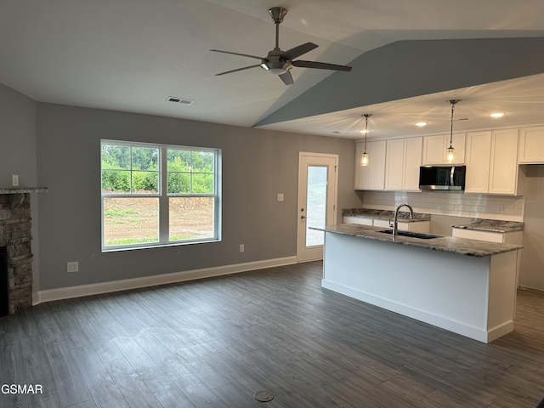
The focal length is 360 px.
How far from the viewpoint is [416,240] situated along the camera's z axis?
13.0 ft

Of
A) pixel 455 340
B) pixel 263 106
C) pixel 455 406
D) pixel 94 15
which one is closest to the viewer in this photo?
pixel 455 406

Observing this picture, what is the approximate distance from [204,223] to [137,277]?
4.13ft

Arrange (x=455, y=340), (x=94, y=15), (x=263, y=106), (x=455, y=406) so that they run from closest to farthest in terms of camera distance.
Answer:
(x=455, y=406) → (x=94, y=15) → (x=455, y=340) → (x=263, y=106)

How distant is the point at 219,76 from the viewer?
13.4 ft

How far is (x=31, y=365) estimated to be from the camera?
287 centimetres

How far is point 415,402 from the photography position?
247cm

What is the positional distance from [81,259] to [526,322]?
17.2ft

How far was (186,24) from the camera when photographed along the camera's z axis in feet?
10.5

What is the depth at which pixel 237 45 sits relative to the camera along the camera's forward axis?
11.6 ft

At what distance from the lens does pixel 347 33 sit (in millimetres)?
3479

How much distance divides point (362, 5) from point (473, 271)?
103 inches

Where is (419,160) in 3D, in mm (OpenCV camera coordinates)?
(2496, -741, 6152)

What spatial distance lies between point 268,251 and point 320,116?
8.43 feet

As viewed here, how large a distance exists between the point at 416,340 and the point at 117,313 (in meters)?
3.13

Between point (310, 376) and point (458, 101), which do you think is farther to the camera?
point (458, 101)

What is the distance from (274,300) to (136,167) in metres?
2.59

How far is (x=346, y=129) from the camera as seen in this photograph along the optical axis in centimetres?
584

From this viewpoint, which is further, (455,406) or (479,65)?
(479,65)

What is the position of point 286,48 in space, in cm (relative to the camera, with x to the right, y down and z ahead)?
(14, -158, 371)

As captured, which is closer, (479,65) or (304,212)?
(479,65)

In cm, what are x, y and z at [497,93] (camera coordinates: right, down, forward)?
(205, -101, 330)

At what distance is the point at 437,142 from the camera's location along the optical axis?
19.3ft
